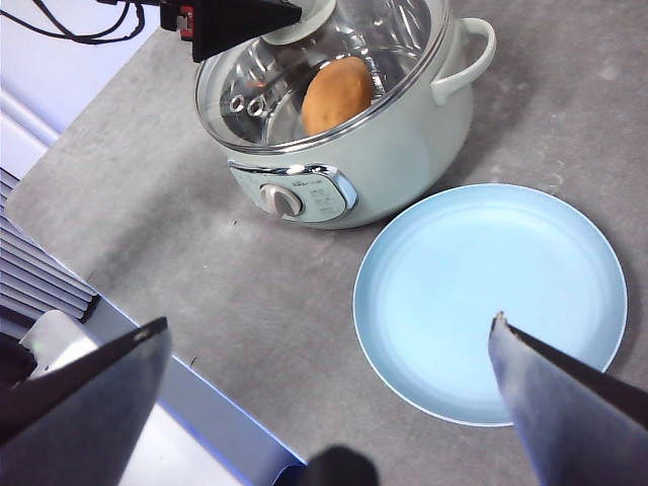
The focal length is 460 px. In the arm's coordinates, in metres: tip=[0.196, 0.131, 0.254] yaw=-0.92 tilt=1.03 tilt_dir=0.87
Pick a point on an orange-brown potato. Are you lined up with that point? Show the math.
Orange-brown potato: at (340, 91)
Going straight down, the gripper lands at: (445, 470)
Error right in the picture ≈ -0.037 m
Error up in the picture ≈ 0.293 m
Picture right, in the arm's axes = (cos(yaw), sin(yaw)) = (cos(-0.92), sin(-0.92)) = (0.606, -0.796)
Picture up, in the arm's axes = (-sin(yaw), cos(yaw)) = (0.796, 0.606)
Move = error right · picture right + error up · picture up = -0.037 · (0.606, -0.796) + 0.293 · (0.796, 0.606) = (0.211, 0.207) m
Goal = tip + move = (0.196, 0.131) + (0.211, 0.207) = (0.407, 0.338) m
Length of the move = √(0.211² + 0.207²) = 0.296 m
Lined up (within 0.02 m)? 0.296 ≥ 0.02, so no
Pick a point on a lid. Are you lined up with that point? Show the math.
Lid: at (250, 88)
Going straight down, the gripper lands at: (445, 470)
Error right in the picture ≈ -0.132 m
Error up in the picture ≈ 0.337 m
Picture right, in the arm's axes = (cos(yaw), sin(yaw)) = (cos(-0.92), sin(-0.92)) = (0.606, -0.796)
Picture up, in the arm's axes = (-sin(yaw), cos(yaw)) = (0.796, 0.606)
Move = error right · picture right + error up · picture up = -0.132 · (0.606, -0.796) + 0.337 · (0.796, 0.606) = (0.188, 0.309) m
Goal = tip + move = (0.196, 0.131) + (0.188, 0.309) = (0.384, 0.440) m
Length of the move = √(0.188² + 0.309²) = 0.362 m
Lined up (within 0.02 m)? 0.362 ≥ 0.02, so no
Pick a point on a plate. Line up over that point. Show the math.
Plate: at (473, 252)
Going straight down, the gripper lands at: (445, 470)
Error right in the picture ≈ 0.049 m
Error up in the picture ≈ 0.164 m
Picture right, in the arm's axes = (cos(yaw), sin(yaw)) = (cos(-0.92), sin(-0.92)) = (0.606, -0.796)
Picture up, in the arm's axes = (-sin(yaw), cos(yaw)) = (0.796, 0.606)
Move = error right · picture right + error up · picture up = 0.049 · (0.606, -0.796) + 0.164 · (0.796, 0.606) = (0.160, 0.060) m
Goal = tip + move = (0.196, 0.131) + (0.160, 0.060) = (0.356, 0.191) m
Length of the move = √(0.160² + 0.060²) = 0.171 m
Lined up before moving (within 0.02 m)? 0.171 ≥ 0.02, so no
